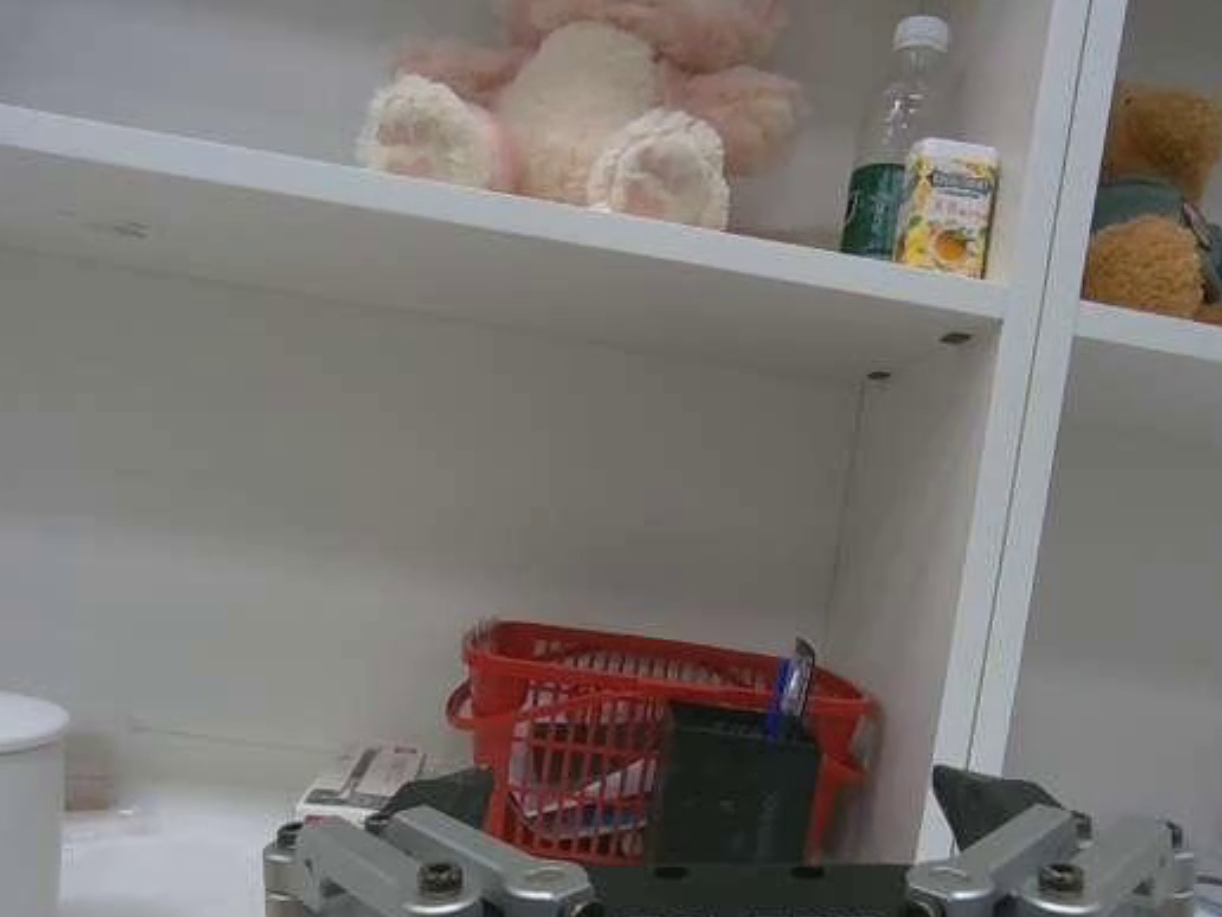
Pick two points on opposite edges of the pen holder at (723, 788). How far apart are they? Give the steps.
Physical size ≈ 7.3 cm
Edge pixels: (659, 780), (812, 801)
Size in the image = √((812 − 659)² + (801 − 780)²) = 154 px
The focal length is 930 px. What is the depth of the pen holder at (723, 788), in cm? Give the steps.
Depth = focal length × physical size / size in the image = 930 × 7.3 / 154 = 44.1 cm
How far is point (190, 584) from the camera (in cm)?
66.3
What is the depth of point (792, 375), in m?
0.694
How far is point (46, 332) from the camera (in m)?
0.641
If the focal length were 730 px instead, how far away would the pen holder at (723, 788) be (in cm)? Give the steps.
Depth = focal length × physical size / size in the image = 730 × 7.3 / 154 = 34.6 cm
